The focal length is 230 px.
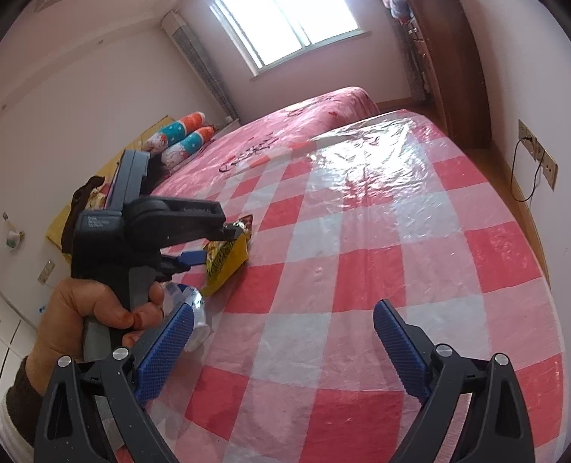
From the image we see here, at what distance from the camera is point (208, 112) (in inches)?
106.53

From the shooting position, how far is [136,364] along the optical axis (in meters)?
0.06

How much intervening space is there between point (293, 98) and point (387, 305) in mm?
2787

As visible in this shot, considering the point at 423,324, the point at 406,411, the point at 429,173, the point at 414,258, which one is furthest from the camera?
the point at 429,173

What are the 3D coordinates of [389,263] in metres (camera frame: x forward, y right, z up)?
(0.167, 0.080, -0.024)

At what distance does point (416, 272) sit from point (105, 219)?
0.712 feet

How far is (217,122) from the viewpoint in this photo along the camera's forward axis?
2805mm

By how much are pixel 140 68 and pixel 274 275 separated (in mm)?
3184

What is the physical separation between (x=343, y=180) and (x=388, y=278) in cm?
15.7

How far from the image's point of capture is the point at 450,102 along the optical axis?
0.91 metres

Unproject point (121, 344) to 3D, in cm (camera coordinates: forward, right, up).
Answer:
(10.7, -10.5, -7.0)

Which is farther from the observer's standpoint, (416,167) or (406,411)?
(416,167)

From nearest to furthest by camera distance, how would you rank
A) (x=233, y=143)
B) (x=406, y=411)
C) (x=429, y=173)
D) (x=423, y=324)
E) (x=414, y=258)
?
(x=406, y=411) < (x=423, y=324) < (x=414, y=258) < (x=429, y=173) < (x=233, y=143)

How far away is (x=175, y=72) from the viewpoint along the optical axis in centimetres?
226.7

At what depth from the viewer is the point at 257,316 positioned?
0.630 ft

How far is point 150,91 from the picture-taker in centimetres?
207.4

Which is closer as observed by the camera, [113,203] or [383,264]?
[113,203]

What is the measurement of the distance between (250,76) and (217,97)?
21.47 inches

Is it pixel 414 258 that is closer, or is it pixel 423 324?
pixel 423 324

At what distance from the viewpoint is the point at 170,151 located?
187.4 cm

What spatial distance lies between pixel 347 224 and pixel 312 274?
0.205 feet

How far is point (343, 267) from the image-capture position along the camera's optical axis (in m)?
0.19

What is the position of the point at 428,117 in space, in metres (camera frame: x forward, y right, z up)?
(1.498, 1.183, 0.967)
